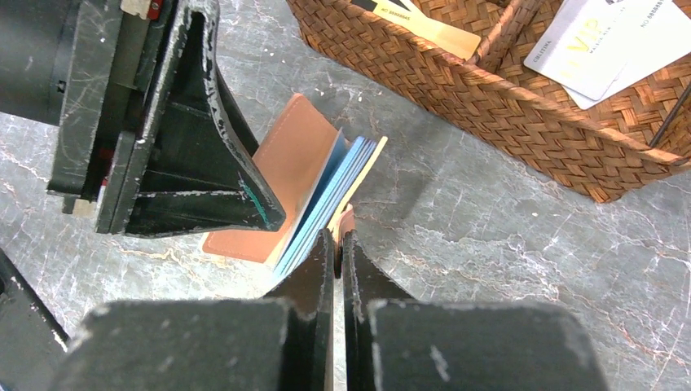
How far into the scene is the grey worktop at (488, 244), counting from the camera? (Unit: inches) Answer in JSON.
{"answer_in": 9.0}

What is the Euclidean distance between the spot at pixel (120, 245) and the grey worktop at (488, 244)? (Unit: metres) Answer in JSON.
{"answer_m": 0.290}

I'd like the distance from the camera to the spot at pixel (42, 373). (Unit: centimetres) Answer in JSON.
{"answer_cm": 28.5}

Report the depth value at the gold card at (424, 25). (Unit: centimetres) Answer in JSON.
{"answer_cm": 26.2}

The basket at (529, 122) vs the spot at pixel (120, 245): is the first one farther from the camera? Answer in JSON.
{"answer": false}

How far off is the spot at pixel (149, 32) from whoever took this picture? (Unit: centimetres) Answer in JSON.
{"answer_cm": 11.4}

